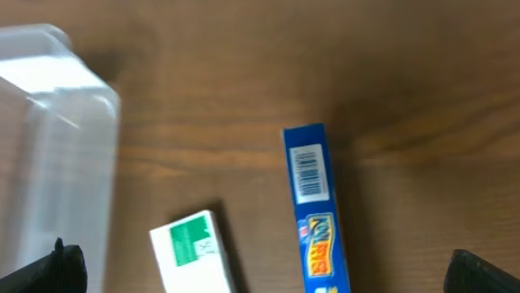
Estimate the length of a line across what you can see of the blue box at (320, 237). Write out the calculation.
True span ≈ 2.2 cm
Endpoints: (300, 241), (340, 235)
Apparent span = √((340 - 300)² + (241 - 235)²) = 40 px
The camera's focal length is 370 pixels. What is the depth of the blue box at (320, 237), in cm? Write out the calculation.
Distance from the camera = focal length · true span / apparent span = 370 · 2.2 / 40 = 20.4 cm
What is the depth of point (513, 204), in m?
0.281
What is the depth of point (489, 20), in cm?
32.4
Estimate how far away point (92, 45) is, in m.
0.397
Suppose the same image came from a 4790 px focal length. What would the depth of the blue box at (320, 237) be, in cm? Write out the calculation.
Distance from the camera = focal length · true span / apparent span = 4790 · 2.2 / 40 = 263.4 cm
